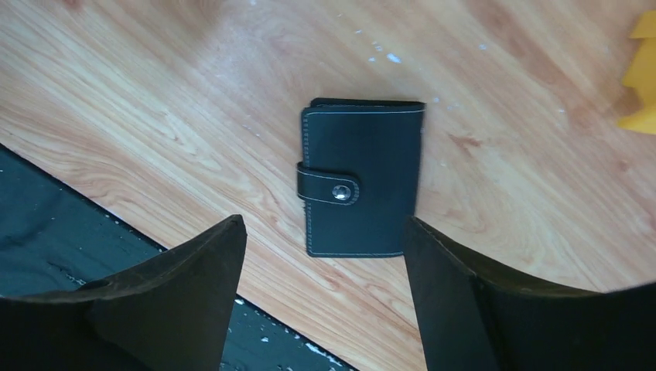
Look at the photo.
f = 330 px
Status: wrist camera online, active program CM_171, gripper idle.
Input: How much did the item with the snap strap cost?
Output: The photo can't show its price.
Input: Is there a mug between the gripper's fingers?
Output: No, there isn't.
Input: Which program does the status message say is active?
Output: The active program is CM_171.
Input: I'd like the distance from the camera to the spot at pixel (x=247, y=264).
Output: 25.9 centimeters
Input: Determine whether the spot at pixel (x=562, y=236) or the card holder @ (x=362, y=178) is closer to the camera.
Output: the card holder @ (x=362, y=178)
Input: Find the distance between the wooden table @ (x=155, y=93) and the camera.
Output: 21.3 centimeters
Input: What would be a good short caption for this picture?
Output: Dark snap-strap wallet on a wood-grain surface
